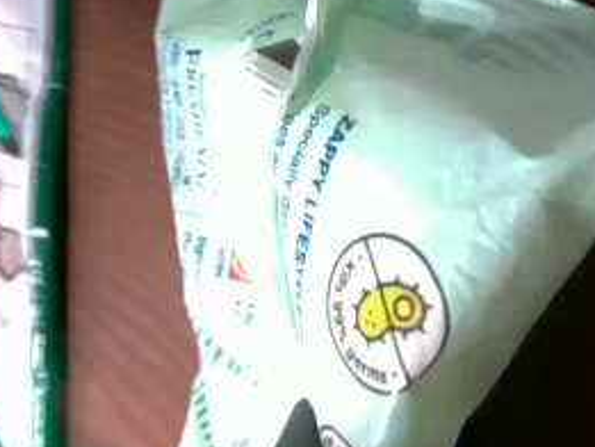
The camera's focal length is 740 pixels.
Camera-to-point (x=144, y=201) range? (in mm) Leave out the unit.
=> 187
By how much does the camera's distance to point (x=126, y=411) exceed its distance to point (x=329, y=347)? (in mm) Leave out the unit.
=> 144
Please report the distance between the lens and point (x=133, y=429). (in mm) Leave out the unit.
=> 209
